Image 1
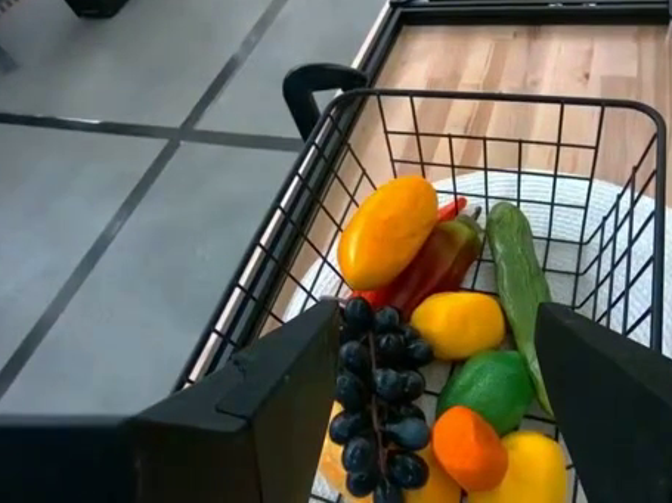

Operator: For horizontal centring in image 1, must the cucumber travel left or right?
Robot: Left
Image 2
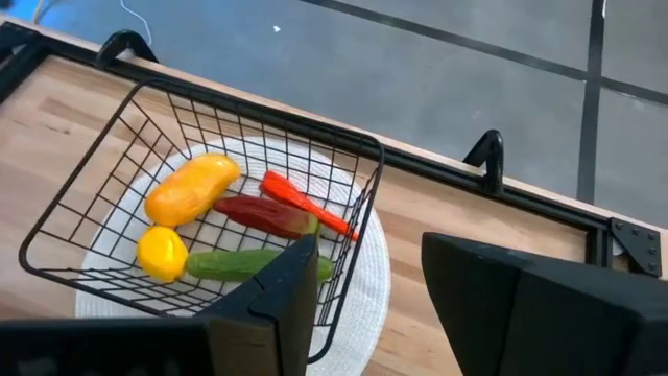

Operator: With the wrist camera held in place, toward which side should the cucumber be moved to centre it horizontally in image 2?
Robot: Right
